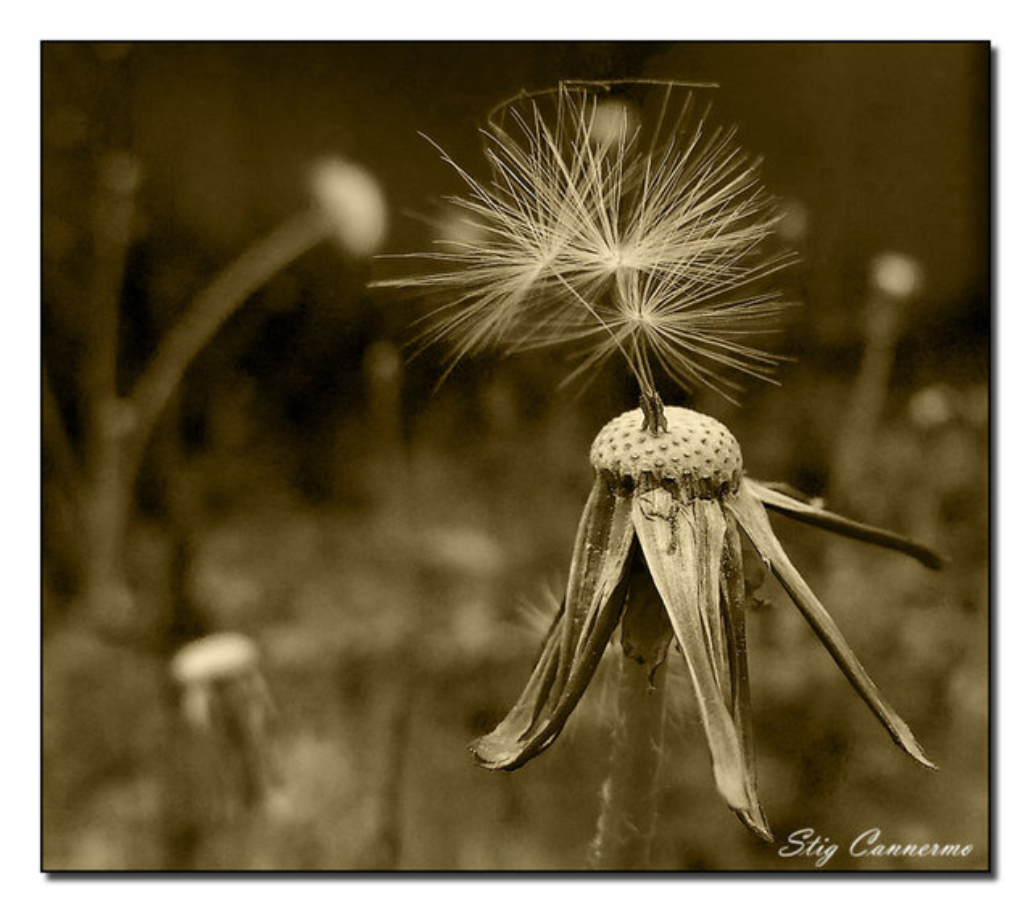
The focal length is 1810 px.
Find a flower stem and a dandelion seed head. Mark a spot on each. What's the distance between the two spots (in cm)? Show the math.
Flower stem: at (632, 772), depth ≈ 11.3 cm
Dandelion seed head: at (612, 239), depth ≈ 11.2 cm
Offset across the image ≈ 3.3 cm
Depth offset = 11.3 − 11.2 = 0.1 cm
Total distance = √(offset across the image² + depth offset²) = √(3.3² + 0.1²) = 3.3 cm
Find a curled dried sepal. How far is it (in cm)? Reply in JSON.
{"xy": [740, 669], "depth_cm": 10.2}
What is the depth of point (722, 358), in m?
0.117
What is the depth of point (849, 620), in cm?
12.5
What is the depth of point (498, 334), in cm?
12.1
